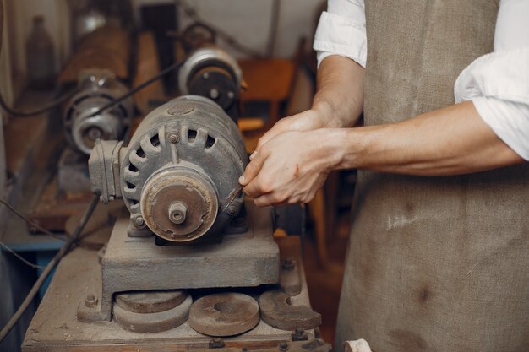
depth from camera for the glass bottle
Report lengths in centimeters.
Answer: 320 cm
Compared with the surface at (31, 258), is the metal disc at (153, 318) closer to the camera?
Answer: Yes
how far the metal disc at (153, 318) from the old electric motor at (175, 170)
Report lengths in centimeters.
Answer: 27 cm
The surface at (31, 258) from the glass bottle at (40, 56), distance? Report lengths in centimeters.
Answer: 99 cm
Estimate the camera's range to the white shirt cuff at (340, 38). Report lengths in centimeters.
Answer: 202 cm
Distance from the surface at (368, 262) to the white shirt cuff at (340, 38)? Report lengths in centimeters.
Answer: 42 cm
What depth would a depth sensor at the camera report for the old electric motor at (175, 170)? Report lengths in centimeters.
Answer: 178 cm
